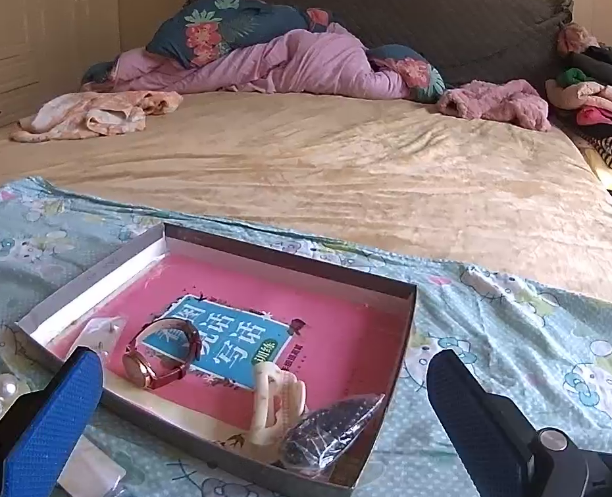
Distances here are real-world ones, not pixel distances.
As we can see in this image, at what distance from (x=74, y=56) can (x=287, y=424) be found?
9.376ft

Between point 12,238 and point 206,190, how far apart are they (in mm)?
316

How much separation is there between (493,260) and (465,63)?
1578mm

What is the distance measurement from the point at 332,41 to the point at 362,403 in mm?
1451

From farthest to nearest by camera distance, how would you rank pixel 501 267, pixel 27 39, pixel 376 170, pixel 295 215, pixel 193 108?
1. pixel 27 39
2. pixel 193 108
3. pixel 376 170
4. pixel 295 215
5. pixel 501 267

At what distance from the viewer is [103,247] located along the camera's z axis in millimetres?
460

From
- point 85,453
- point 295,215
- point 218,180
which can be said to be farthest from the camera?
point 218,180

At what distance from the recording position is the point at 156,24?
2375mm

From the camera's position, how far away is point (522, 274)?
470mm

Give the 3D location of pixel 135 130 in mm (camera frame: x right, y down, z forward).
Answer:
(-455, -319, 988)

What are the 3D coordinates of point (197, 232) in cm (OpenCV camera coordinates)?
(-12.4, -1.9, 45.1)

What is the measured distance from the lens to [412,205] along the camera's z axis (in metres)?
0.636

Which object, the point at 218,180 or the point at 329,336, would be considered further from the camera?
the point at 218,180

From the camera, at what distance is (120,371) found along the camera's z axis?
29.9 cm

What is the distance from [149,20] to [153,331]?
2821 mm

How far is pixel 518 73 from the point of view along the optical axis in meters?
1.619

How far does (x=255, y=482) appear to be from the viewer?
0.228 m

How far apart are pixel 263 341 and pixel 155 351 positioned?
9.5 cm

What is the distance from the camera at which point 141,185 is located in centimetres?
63.6

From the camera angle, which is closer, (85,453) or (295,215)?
(85,453)

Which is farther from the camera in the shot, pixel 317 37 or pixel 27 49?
pixel 27 49

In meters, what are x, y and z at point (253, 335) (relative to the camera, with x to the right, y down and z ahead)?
(-0.046, 0.078, 0.353)

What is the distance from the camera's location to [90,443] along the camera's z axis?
22.5 cm
